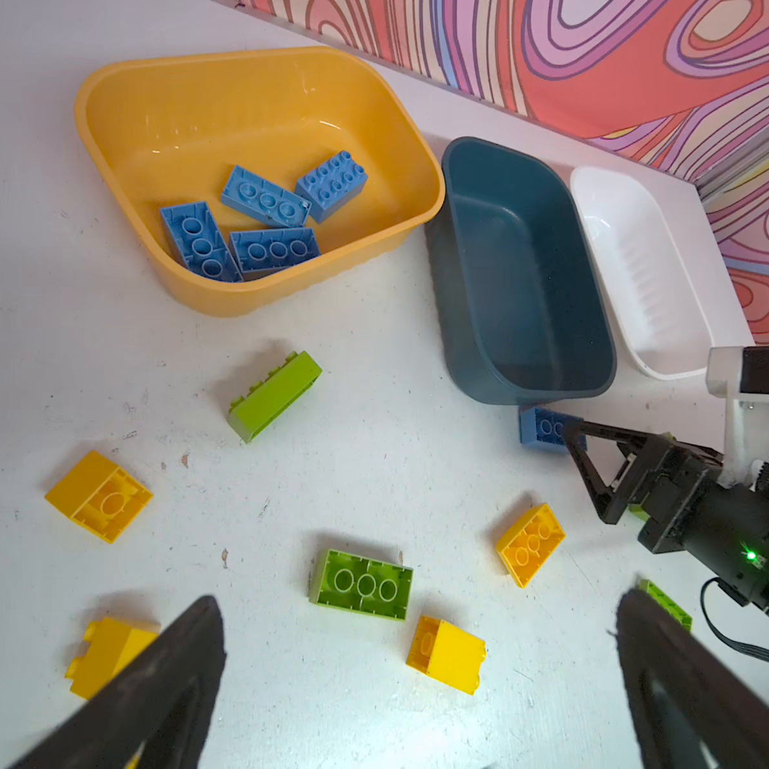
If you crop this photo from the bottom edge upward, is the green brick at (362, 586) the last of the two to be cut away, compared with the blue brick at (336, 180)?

no

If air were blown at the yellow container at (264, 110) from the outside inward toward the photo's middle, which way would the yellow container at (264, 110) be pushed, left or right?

right

